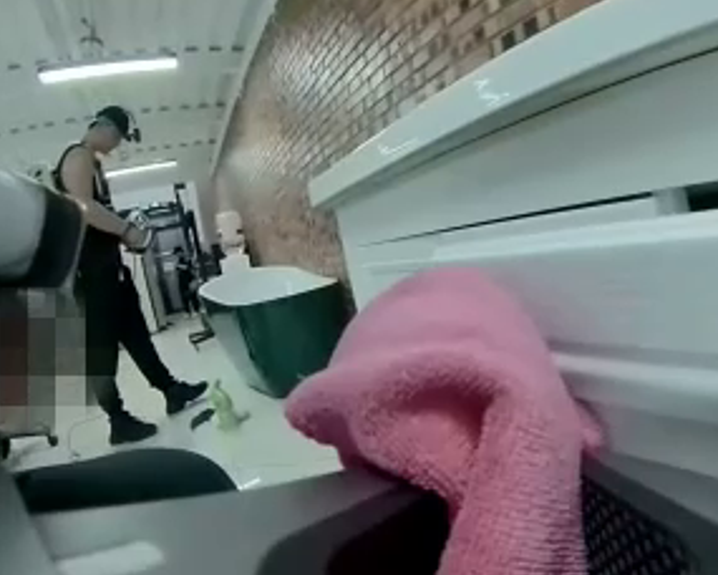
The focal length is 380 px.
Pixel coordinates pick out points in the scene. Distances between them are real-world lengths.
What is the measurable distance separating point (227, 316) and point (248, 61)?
2536mm

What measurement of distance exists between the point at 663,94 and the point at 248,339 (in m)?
2.028

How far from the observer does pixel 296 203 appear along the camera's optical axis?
9.062 feet

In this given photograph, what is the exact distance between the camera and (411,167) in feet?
1.653

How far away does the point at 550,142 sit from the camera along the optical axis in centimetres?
29.5

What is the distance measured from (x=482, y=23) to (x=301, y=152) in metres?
1.720

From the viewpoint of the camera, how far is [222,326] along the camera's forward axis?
230.7 cm

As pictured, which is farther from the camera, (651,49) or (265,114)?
(265,114)

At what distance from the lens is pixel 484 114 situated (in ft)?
1.036

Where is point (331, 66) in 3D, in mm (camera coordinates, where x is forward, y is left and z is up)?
(1808, 201, 1074)

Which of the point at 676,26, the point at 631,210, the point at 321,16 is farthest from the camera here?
the point at 321,16

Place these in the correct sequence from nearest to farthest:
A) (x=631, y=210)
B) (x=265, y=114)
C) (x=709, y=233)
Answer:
(x=709, y=233) → (x=631, y=210) → (x=265, y=114)

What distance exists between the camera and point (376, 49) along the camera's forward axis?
1.399 metres

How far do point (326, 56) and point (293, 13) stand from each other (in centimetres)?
68.9

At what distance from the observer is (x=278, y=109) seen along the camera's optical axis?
276.8 cm

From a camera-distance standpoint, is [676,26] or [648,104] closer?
[676,26]

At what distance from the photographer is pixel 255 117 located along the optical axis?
3.460 meters

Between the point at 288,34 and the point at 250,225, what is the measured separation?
2.645 m

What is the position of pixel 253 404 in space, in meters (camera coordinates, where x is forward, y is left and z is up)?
(2.135, 0.583, -0.614)

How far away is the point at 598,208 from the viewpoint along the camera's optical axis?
0.873 feet

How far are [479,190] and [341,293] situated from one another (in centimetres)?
181.0

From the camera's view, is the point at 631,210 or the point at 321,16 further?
the point at 321,16

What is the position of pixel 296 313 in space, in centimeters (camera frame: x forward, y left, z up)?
(199.8, 31.2, -13.0)
